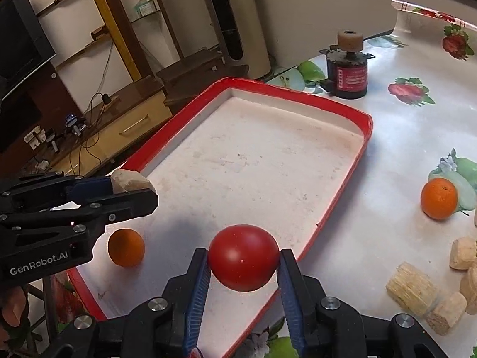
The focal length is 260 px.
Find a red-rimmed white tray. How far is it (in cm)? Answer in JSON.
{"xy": [266, 156], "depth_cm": 26.2}
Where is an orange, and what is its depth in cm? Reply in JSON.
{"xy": [438, 193], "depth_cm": 16.3}
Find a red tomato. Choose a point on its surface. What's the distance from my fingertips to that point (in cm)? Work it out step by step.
Where the fingertips would meet: pixel (243, 260), depth ≈ 12.9 cm
Red tomato: pixel (242, 255), depth ≈ 10.4 cm
Forward = object depth - fingertip depth = 10.4 - 12.9 = -2.5 cm
Right of the fingertips ≈ 0.0 cm
Down from the fingertips ≈ -0.9 cm
Straight-line distance = √(forward² + right² + down²) = √((-2.5)² + 0.0² + (-0.9)²) = 2.7 cm
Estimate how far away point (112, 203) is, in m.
0.150
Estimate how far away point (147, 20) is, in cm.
154.5
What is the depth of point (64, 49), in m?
1.334
